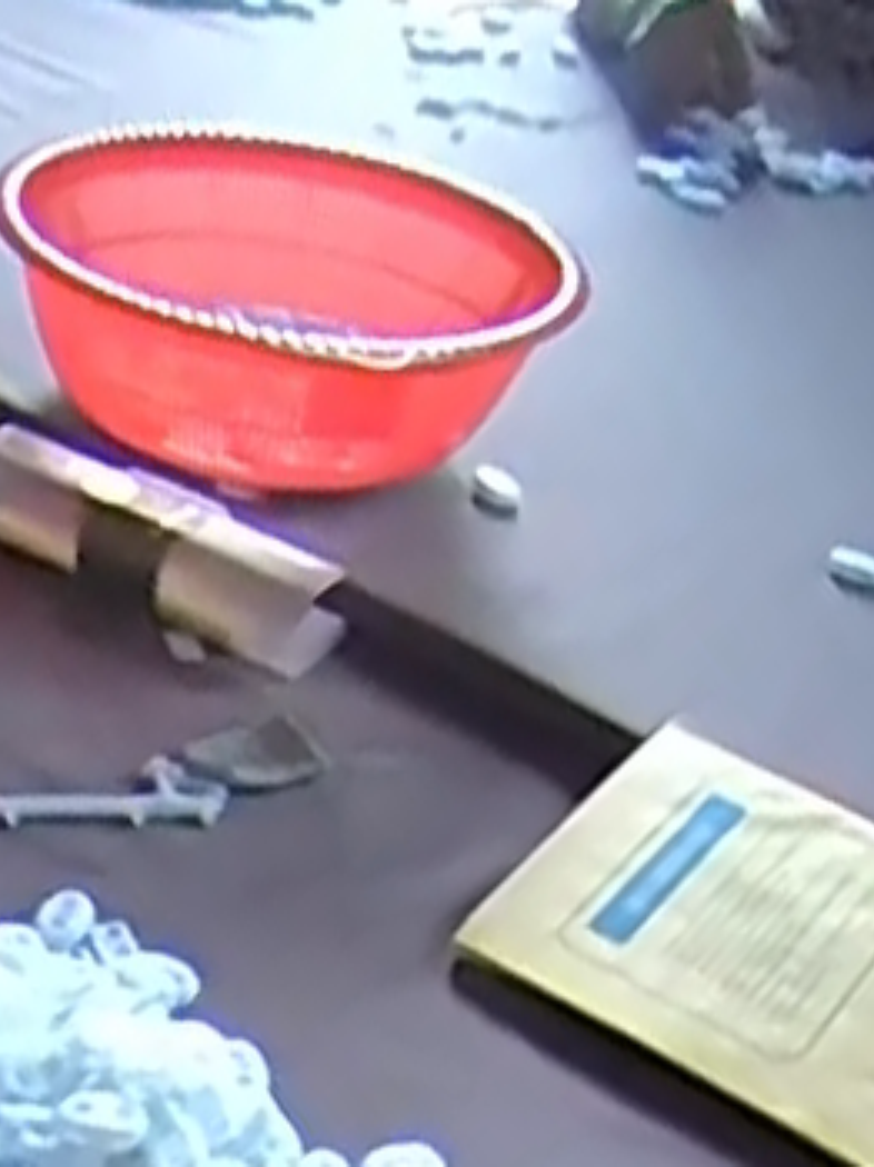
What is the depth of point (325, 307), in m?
0.786
